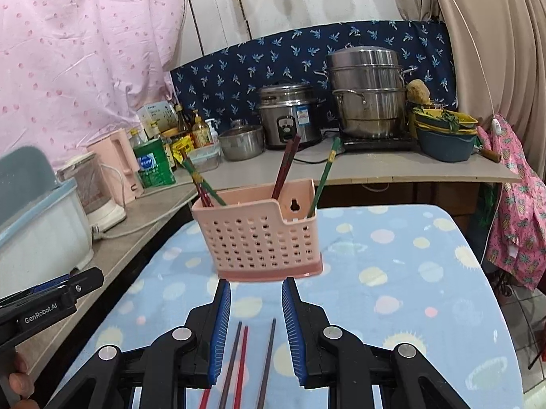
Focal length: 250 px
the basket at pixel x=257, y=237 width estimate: 0.178m
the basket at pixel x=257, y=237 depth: 0.372m
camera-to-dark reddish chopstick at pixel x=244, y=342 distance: 0.312m
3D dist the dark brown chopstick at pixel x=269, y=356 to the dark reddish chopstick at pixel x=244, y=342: 0.042m
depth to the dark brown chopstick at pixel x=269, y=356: 0.286m
